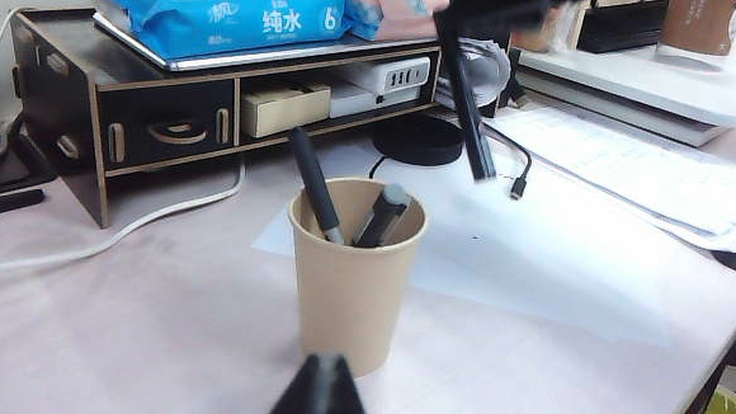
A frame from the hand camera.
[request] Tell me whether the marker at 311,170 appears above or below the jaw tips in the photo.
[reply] above
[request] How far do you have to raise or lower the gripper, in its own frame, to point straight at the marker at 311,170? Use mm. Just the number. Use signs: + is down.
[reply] 76
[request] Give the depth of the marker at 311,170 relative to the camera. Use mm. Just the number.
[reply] 295
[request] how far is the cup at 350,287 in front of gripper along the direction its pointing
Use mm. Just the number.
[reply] 157
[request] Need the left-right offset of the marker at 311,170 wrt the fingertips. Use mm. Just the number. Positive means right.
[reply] -30
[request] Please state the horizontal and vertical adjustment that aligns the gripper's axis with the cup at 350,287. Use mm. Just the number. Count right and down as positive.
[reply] -10, 127
